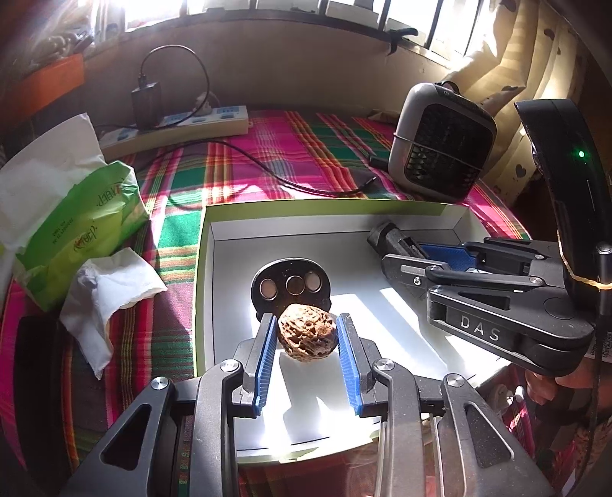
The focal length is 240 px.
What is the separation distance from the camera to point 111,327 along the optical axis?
11.4 cm

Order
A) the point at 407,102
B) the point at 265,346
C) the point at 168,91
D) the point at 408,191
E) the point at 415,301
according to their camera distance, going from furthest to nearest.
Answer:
the point at 168,91, the point at 408,191, the point at 407,102, the point at 415,301, the point at 265,346

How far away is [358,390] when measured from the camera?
0.225 ft

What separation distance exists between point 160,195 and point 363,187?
0.207 metres

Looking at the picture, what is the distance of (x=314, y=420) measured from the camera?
0.104 meters

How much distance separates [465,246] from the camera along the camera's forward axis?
0.143 meters

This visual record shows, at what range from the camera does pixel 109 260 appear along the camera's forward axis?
0.426 feet

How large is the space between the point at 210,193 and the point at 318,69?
1.258 ft

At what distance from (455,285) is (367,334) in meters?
0.063

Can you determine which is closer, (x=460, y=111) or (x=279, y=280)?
(x=279, y=280)

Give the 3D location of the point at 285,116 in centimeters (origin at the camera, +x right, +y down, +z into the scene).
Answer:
(-3.4, -25.2, 35.9)

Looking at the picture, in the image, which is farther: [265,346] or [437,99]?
[437,99]

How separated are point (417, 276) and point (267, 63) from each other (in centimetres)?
46.3

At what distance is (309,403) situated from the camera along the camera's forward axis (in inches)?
4.33

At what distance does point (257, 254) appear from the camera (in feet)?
0.542

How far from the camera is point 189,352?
0.386ft

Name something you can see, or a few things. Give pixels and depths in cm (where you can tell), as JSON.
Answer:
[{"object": "power strip", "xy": [179, 128], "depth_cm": 24.9}, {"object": "shallow white box", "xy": [213, 225], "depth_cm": 15.3}, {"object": "crumpled tissue", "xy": [107, 294], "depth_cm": 10.2}, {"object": "green tissue pack", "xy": [72, 222]}, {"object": "black cable", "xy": [292, 185]}, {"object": "brown wrinkled walnut", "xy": [307, 336], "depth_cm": 10.7}]

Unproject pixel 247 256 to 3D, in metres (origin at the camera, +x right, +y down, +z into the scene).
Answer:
(-0.041, -0.002, 0.162)
